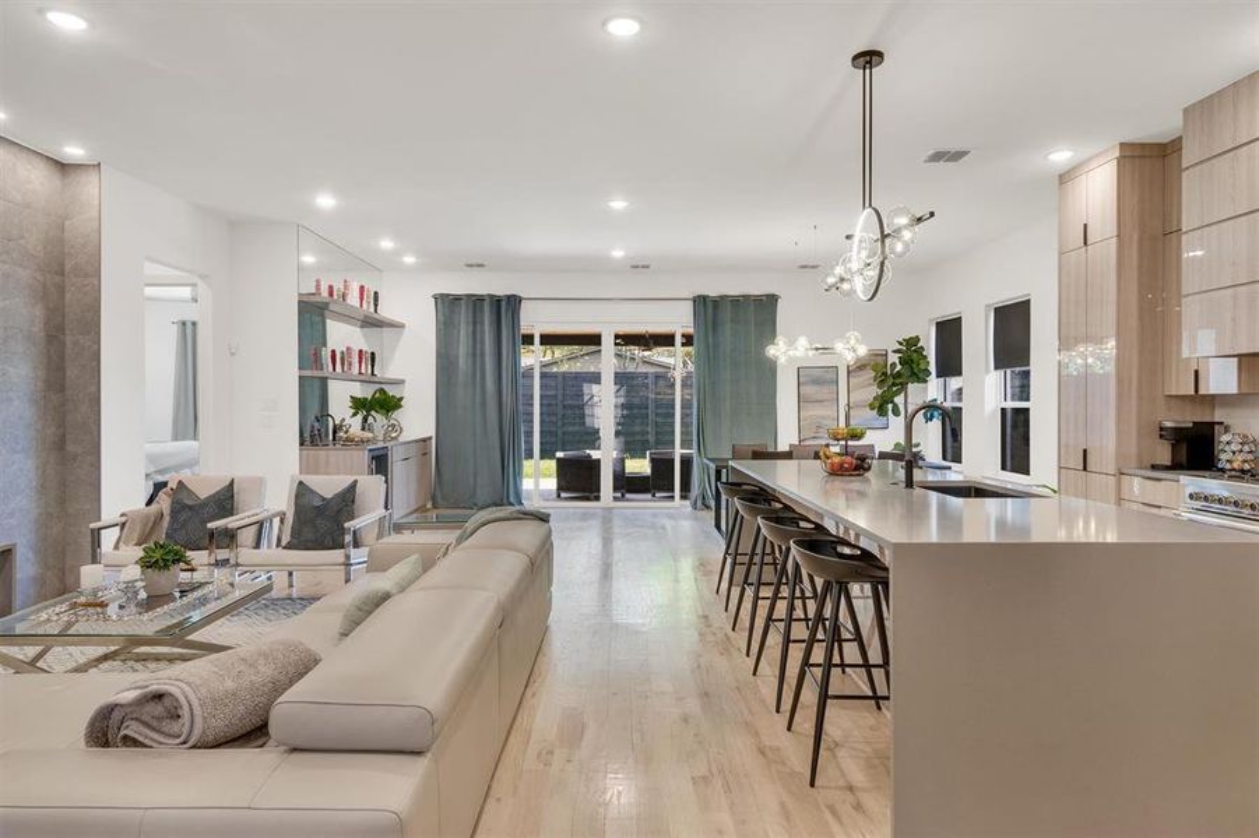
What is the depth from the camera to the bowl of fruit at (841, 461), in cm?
398.2
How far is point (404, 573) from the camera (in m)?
2.777
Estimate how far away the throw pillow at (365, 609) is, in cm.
235.8
